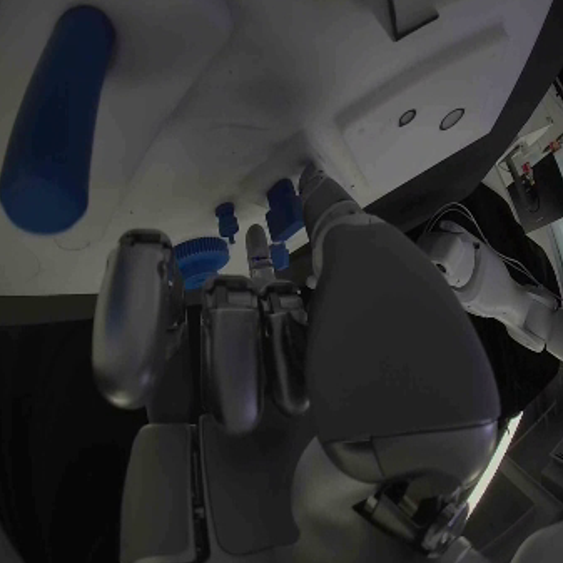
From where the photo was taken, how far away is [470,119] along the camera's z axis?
125 millimetres

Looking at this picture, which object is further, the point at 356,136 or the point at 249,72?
the point at 356,136

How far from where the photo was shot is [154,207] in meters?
0.12

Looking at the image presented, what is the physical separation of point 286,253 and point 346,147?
131 millimetres

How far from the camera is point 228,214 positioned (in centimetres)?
14.8

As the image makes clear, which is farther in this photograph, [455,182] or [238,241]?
[455,182]

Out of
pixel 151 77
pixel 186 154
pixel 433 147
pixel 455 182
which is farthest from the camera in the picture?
pixel 455 182

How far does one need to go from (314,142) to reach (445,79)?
8.5 centimetres

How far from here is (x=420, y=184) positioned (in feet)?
0.83

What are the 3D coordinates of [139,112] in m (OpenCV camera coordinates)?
(-0.045, -0.039, 0.054)

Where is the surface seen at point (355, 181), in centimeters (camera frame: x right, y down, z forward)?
(6.5, -7.1, 18.4)

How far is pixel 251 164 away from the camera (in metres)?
0.12

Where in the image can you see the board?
(253,5)

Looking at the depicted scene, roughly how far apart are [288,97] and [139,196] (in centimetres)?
8.7

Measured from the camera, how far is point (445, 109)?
10.7 centimetres

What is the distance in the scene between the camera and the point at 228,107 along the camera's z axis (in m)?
0.08

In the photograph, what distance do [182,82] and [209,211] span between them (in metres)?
0.10

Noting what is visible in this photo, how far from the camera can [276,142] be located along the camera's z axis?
0.11 m
